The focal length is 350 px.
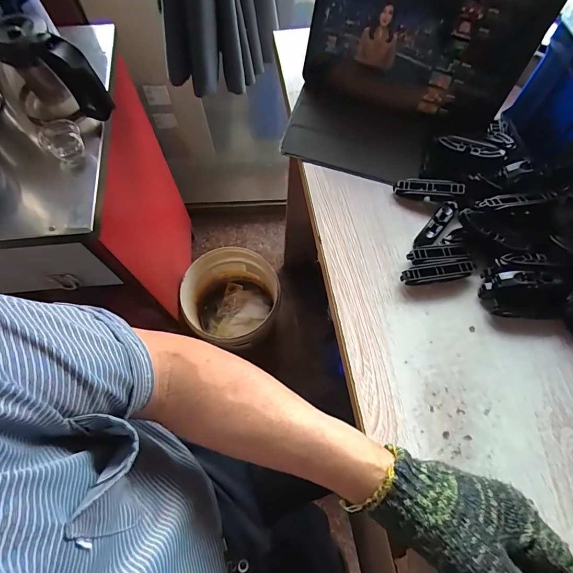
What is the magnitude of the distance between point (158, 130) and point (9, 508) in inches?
47.50

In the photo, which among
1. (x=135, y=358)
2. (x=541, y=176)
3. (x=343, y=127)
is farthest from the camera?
(x=343, y=127)

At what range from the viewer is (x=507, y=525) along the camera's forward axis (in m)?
0.239

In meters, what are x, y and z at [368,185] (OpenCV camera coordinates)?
(0.105, -0.129, 0.445)

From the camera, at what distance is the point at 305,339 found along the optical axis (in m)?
1.175

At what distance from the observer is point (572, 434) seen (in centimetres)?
33.6

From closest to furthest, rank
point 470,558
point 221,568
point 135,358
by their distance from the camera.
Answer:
point 470,558 < point 135,358 < point 221,568

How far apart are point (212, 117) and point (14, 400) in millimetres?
1223

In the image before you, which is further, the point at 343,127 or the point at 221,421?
the point at 343,127

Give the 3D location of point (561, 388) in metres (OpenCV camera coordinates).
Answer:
(0.278, 0.103, 0.353)

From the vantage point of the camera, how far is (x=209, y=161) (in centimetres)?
129.7

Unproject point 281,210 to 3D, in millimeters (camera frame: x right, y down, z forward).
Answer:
(-18, -273, 1252)

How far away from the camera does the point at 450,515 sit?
233 millimetres

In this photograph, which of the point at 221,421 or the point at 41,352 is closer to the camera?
the point at 41,352

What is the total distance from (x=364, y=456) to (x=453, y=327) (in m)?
0.182

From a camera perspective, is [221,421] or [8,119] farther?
[8,119]

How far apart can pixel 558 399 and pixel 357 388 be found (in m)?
0.200

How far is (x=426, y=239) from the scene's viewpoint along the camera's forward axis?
0.391 m

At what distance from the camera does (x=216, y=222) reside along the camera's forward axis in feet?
4.336

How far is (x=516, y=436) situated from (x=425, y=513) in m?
0.160

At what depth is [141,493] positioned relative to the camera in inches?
12.33

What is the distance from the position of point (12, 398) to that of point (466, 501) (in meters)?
0.295

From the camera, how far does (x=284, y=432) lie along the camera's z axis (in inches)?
11.28
